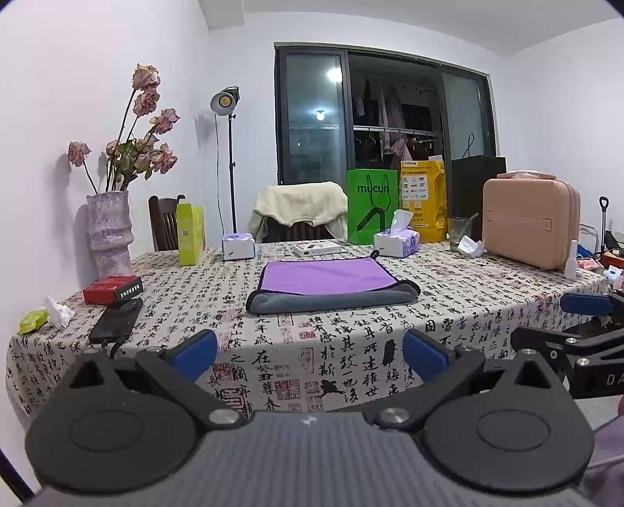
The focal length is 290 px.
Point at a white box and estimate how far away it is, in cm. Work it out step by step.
Location: (237, 247)
Opposite edges: (222, 247), (255, 245)
Span in the image = √((255 − 222)² + (247 − 245)²) = 33 px
Actual span ≈ 9.8 cm
Distance from the camera = focal length × actual span / span in the image = 290 × 9.8 / 33 = 86.1 cm
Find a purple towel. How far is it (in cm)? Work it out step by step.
Location: (341, 275)
Opposite edges: (261, 279), (389, 274)
Span in the image = √((389 − 261)² + (279 − 274)²) = 128 px
Actual span ≈ 27.9 cm
Distance from the camera = focal length × actual span / span in the image = 290 × 27.9 / 128 = 63.2 cm
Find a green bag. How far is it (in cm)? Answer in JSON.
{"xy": [371, 189], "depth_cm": 97.5}
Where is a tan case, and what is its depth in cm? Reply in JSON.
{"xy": [531, 218], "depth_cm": 58.2}
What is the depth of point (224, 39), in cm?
193.3
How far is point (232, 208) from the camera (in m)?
2.067
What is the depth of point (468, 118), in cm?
246.1
